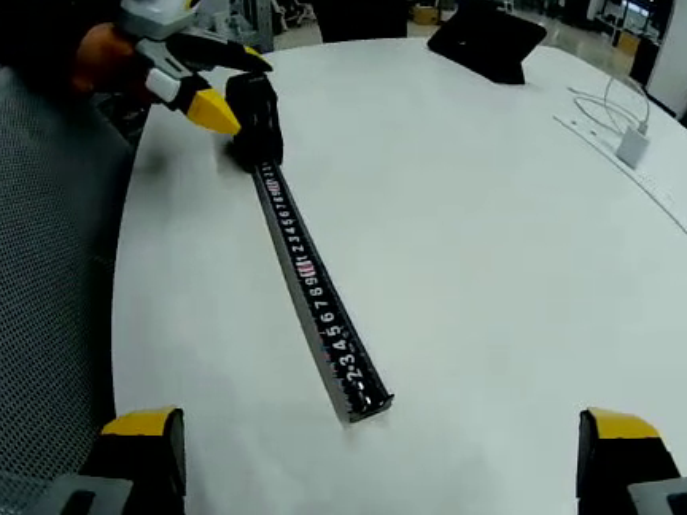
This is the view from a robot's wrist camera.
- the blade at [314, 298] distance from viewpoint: 0.21 m
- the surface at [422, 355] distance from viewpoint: 0.19 m
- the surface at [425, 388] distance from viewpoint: 0.18 m
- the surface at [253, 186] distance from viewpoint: 0.30 m
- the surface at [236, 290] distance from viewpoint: 0.23 m
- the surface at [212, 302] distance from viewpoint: 0.22 m
